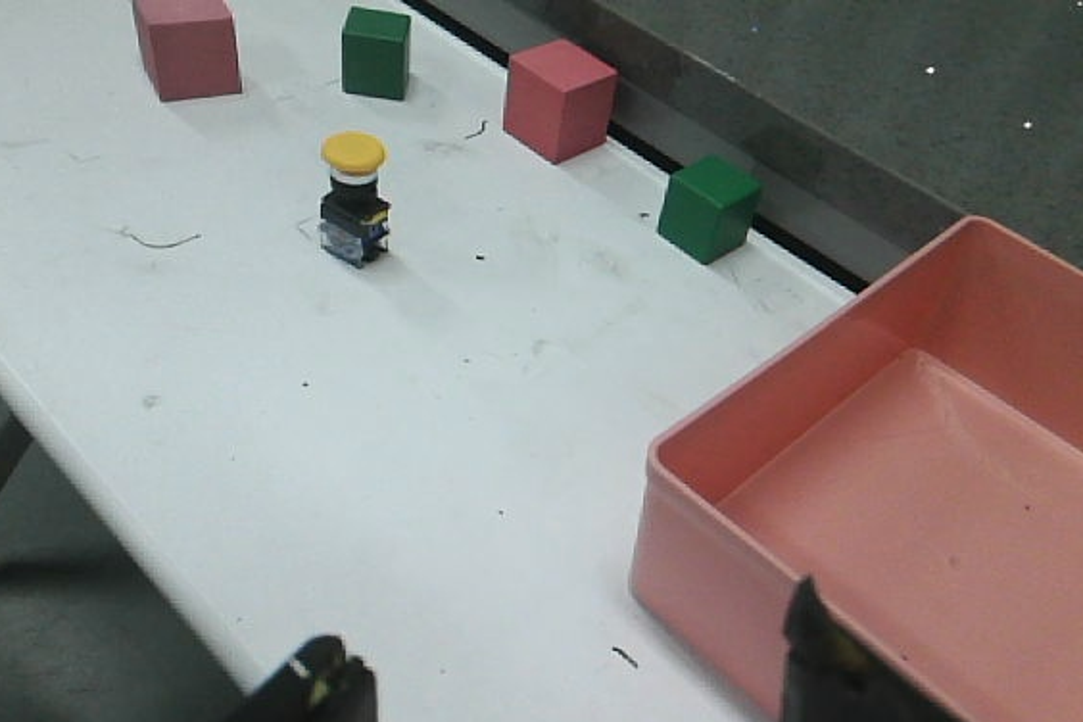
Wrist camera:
<question>If the image were spun a whole turn in its own plane, would the yellow cap near (354, 152) lie to the left or right of the pink cube near (557, 96)?</question>
<answer>left</answer>
<question>Which thirds line would the large salmon-pink plastic bin near (955, 456) have to cross the centre of the frame to reach: right or left?</question>
<answer>left</answer>
<question>For a viewer looking at a mirror reflection of this photo, which item sits on the right-hand side, the yellow cap near (354, 152) or the pink cube near (557, 96)?</question>
<answer>the yellow cap</answer>
<question>Should the camera pan left to bring the large salmon-pink plastic bin near (955, 456) to the centre of the shot?</question>
<answer>no</answer>
